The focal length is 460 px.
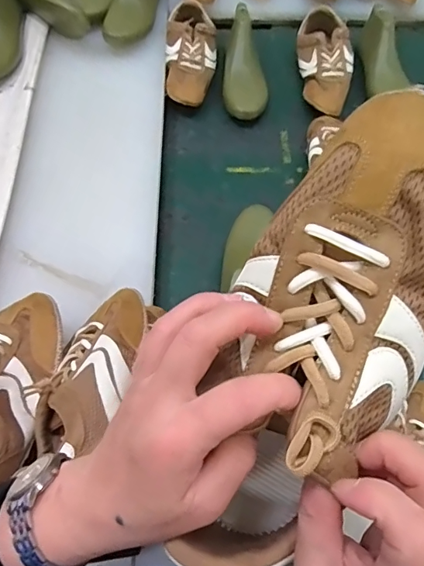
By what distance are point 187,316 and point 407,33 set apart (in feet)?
3.81

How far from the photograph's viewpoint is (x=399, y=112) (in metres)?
0.22

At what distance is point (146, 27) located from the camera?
979mm

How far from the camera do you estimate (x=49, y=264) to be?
691 millimetres

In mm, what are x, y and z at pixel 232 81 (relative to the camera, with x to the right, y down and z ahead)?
(39, -382, 927)

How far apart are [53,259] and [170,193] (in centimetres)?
24.3

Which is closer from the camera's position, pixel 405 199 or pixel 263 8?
pixel 405 199

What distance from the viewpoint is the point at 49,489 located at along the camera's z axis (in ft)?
0.75

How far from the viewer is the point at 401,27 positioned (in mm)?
1095

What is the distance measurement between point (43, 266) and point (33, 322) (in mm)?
166

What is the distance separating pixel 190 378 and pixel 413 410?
1.375 feet

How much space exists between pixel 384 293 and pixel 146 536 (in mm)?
158

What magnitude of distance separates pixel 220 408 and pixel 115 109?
0.76 meters

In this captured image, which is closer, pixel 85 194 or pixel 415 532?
pixel 415 532

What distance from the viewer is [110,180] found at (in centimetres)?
75.7

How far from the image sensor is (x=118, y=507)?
0.655 ft

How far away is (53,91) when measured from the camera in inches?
34.46

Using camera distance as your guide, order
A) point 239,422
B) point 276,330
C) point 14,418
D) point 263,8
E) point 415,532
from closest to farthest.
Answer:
point 415,532 → point 239,422 → point 276,330 → point 14,418 → point 263,8

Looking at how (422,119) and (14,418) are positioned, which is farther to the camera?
(14,418)

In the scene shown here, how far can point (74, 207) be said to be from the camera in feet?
2.38

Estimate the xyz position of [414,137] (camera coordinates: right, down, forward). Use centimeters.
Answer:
(9.1, -6.4, 21.6)

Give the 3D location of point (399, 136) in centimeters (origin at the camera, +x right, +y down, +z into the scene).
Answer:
(8.5, -6.5, 21.6)

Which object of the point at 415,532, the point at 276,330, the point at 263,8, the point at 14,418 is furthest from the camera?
the point at 263,8
